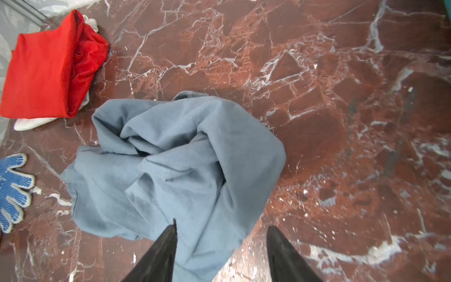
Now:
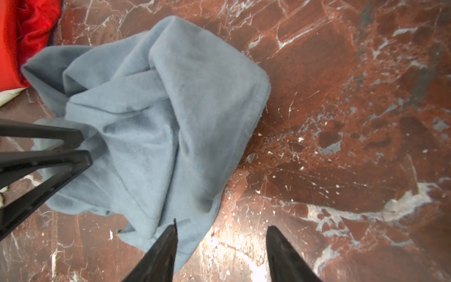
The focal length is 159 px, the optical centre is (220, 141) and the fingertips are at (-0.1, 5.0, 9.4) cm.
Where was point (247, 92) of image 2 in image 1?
[271, 160]
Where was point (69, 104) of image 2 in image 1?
[145, 160]
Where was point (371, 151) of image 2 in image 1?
[357, 207]
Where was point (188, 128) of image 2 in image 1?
[234, 188]
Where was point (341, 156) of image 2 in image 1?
[336, 209]
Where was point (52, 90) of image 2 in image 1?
[110, 134]
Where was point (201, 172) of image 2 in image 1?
[240, 220]
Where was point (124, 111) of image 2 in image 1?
[186, 170]
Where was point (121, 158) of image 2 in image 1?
[165, 196]
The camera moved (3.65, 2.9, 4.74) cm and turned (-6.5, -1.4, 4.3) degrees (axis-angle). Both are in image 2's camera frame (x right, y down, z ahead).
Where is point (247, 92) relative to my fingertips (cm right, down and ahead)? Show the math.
Match in image 1: (271, 160)
Lens distortion: small, but non-square pixels can throw off triangulation
Depth ~ 11.2 cm
Right of the camera ~ 1.9 cm
Down from the camera ~ -3.3 cm
Offset = (right, down, depth) - fingertips = (1.9, -3.3, 11.2) - (-0.1, 5.0, 9.4) = (2.0, -8.3, 1.8) cm
Would the fingertips close on that exact spot? no
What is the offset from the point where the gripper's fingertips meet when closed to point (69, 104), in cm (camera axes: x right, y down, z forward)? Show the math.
Match in image 1: (145, 160)
Lens distortion: small
Without the rotation = (145, 160) rotated by (6.5, 1.4, -4.3) degrees = (151, 147)
Disparity in x = 151 - 69 = 82 px
Pixels from centre = 151 - 220 = -69 px
Depth = (focal length * move right - pixels from centre * move ahead) / disparity = (159 * 3.65 - (-69) * 4.74) / 82 = (580.35 - (-327.06)) / 82 = 907.41 / 82 = 11.1 cm
Right of the camera = (x - centre x) * depth / focal length = (69 - 220) * 11.1 / 159 = -10.5 cm
Down from the camera = (y - centre y) * depth / focal length = (104 - 141) * 11.1 / 159 = -2.6 cm
Offset = (right, down, depth) - fingertips = (-10.5, -2.6, 11.1) - (-0.1, 5.0, 9.4) = (-10.4, -7.6, 1.7) cm
Would the fingertips close on that exact spot? no
